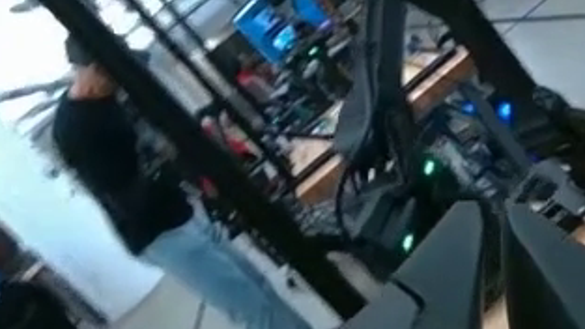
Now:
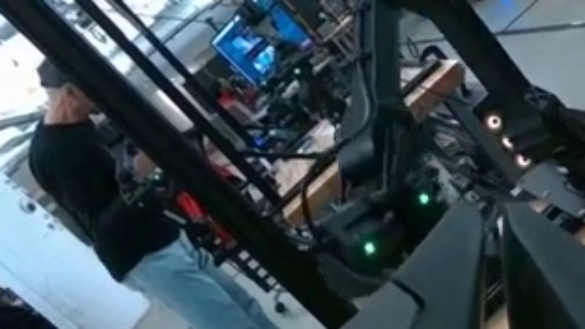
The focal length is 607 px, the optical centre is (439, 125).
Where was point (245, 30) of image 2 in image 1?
[265, 10]
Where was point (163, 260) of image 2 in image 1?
[179, 238]
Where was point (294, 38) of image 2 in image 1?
[312, 19]
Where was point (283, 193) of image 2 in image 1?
[296, 173]
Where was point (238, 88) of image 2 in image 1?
[258, 65]
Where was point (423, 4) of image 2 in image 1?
[430, 1]
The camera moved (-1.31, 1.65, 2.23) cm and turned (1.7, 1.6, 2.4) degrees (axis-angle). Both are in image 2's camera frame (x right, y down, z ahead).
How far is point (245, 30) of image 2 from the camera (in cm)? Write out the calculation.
In image 1: (265, 10)
Lens distortion: small
Corrected for the turn = (265, 10) rotated by (-1.7, -1.6, -2.4) degrees = (243, 35)
Parallax in y = 35 - 30 = 5 px, too small to triangulate
Estimated depth: about 351.1 cm
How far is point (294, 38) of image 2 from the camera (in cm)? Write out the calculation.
In image 1: (312, 19)
Lens distortion: small
Corrected for the turn = (312, 19) rotated by (-1.7, -1.6, -2.4) degrees = (291, 43)
Parallax in y = 43 - 38 = 5 px, too small to triangulate
Estimated depth: about 338.8 cm
